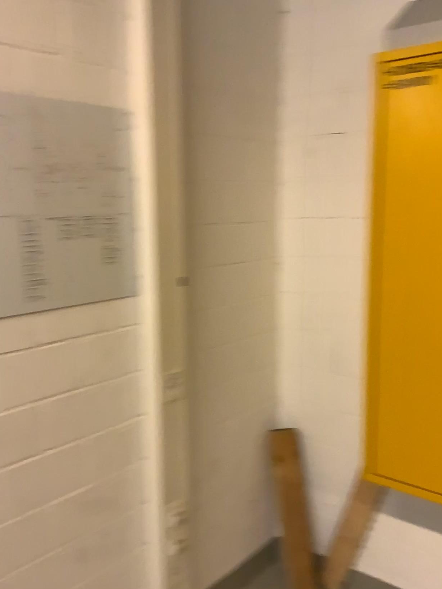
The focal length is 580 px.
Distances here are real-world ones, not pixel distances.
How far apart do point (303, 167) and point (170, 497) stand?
1295 mm

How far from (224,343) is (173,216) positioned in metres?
0.58

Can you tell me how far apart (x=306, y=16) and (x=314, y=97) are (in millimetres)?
285

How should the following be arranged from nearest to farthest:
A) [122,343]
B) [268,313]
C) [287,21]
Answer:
[122,343]
[287,21]
[268,313]

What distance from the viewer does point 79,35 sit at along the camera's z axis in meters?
1.58

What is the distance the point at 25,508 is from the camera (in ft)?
5.18

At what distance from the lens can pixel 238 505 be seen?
2422 mm

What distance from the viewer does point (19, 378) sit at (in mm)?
1532

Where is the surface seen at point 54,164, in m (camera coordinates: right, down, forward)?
(-0.45, -0.35, 1.56)

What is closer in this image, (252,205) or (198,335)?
(198,335)

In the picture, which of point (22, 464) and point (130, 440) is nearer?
point (22, 464)

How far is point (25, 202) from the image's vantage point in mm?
1496

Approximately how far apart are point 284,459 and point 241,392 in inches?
12.7

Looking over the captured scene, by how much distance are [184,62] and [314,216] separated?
2.33 feet

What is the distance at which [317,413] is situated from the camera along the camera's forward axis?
7.43 ft

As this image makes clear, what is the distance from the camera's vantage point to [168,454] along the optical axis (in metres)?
2.02

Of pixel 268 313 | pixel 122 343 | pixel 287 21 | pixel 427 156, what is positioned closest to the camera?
pixel 427 156

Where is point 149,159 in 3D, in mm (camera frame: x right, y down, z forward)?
(-217, -408, 1748)

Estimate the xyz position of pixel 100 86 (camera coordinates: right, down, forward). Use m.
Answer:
(-0.34, -0.59, 1.65)

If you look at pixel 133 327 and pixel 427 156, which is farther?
pixel 133 327

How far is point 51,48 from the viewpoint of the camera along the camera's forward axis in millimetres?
1521

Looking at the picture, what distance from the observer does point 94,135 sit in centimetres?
165

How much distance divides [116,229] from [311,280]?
32.1 inches
